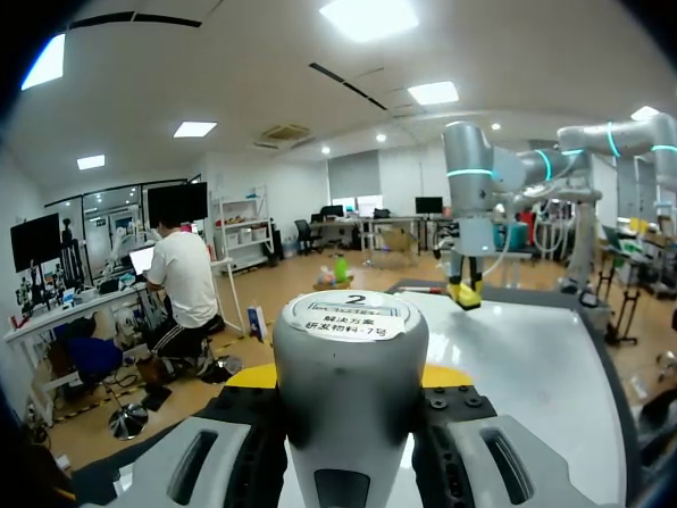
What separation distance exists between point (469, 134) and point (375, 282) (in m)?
3.057

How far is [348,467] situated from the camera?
0.061 m

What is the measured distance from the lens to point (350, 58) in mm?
1858

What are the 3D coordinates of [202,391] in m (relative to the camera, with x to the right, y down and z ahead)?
(-0.960, 0.934, 1.272)

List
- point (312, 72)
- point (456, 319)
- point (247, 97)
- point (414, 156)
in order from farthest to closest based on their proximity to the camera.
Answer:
point (414, 156) → point (247, 97) → point (312, 72) → point (456, 319)

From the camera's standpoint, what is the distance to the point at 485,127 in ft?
11.048

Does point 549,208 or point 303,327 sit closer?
point 303,327

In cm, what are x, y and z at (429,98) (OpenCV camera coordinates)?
(123.6, -220.5, 268.0)

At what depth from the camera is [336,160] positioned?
5.873 meters

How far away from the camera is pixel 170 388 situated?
4.077ft

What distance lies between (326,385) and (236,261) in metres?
4.955

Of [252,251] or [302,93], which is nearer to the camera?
[302,93]

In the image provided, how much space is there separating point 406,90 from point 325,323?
3455mm

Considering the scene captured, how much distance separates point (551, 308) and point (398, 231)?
10.426 feet

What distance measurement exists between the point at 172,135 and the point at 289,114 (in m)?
1.979

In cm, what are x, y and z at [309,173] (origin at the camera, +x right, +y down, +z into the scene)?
(-76.2, -207.9, 594.1)

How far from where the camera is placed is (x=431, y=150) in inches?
183.88

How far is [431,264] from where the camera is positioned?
400.4 cm

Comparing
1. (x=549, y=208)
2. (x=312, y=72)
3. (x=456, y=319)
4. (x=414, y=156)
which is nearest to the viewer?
(x=456, y=319)

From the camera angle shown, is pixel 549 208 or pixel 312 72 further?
pixel 549 208

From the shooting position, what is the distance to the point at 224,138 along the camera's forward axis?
3.634 metres

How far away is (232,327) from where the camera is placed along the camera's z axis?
7.366 feet

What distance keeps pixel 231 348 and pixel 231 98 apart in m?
2.847
